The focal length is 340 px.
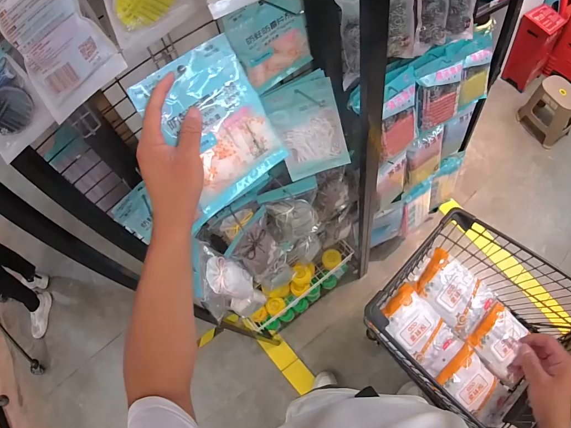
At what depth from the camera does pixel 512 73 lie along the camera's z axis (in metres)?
1.641

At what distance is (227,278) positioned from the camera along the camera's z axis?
0.692 m

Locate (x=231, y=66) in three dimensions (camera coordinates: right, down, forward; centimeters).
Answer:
(-6.5, -16.3, 35.5)

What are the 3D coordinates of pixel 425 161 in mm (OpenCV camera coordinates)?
(405, -154, 924)

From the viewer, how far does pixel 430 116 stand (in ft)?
2.467

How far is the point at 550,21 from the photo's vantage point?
48.83 inches

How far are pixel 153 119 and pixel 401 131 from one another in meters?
0.560

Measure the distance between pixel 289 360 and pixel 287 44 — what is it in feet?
3.852

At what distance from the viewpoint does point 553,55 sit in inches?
61.35

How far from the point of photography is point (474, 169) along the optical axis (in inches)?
59.61

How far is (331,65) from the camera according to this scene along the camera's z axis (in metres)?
0.571

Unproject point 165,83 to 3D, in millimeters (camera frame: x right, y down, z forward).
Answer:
(-127, -131, 317)

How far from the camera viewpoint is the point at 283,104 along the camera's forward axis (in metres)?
0.569

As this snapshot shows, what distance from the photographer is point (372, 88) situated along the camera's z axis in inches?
19.89

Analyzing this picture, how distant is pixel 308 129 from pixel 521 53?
5.821 feet

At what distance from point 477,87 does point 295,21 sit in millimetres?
572
